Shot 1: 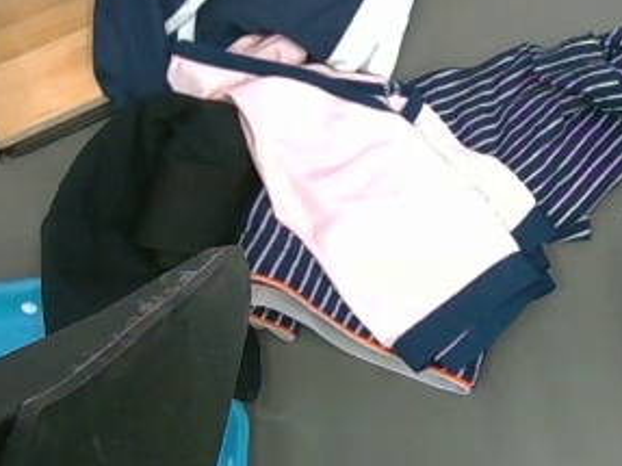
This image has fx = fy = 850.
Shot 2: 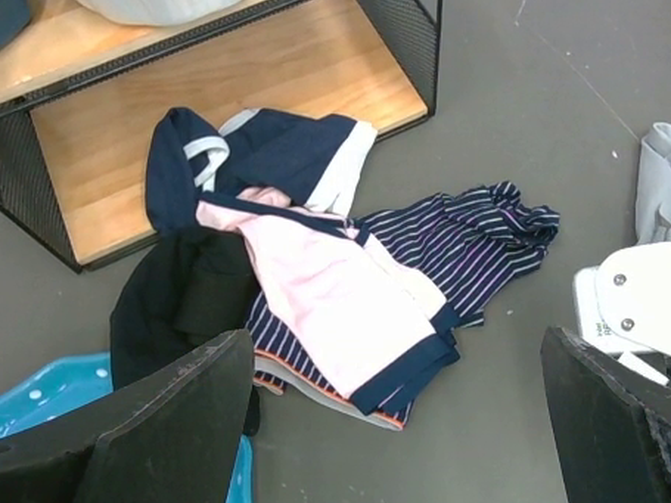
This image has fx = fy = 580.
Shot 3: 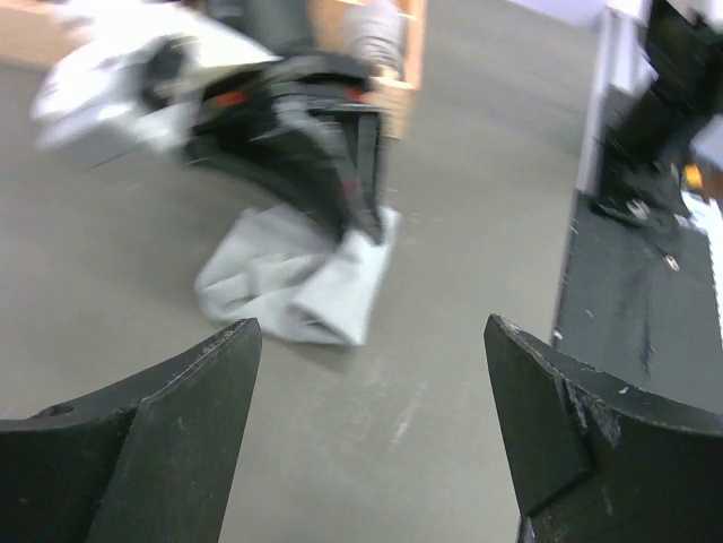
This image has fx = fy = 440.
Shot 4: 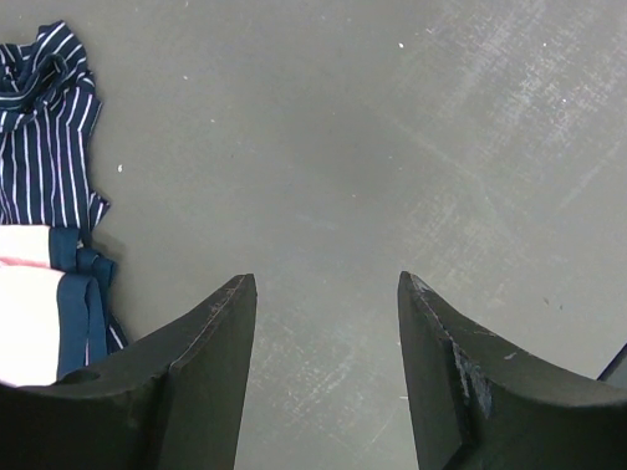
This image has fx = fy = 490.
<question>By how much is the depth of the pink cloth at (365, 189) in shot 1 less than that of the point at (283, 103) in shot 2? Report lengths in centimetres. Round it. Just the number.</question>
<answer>9</answer>
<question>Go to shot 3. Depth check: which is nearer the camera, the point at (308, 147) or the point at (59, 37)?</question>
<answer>point at (308, 147)</answer>
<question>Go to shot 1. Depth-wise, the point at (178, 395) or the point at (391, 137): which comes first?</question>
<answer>point at (178, 395)</answer>
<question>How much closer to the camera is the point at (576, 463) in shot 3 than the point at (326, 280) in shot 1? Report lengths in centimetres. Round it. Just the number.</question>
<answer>29</answer>
